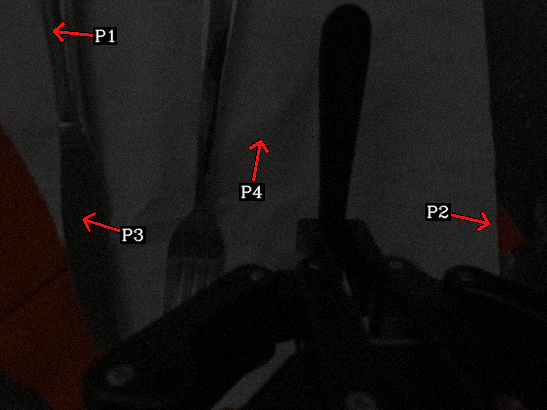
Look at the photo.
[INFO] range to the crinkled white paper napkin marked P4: 17.5 cm
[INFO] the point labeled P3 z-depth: 18.5 cm
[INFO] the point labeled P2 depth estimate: 18.8 cm
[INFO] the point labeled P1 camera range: 15.7 cm
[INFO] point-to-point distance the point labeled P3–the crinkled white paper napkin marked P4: 8.6 cm
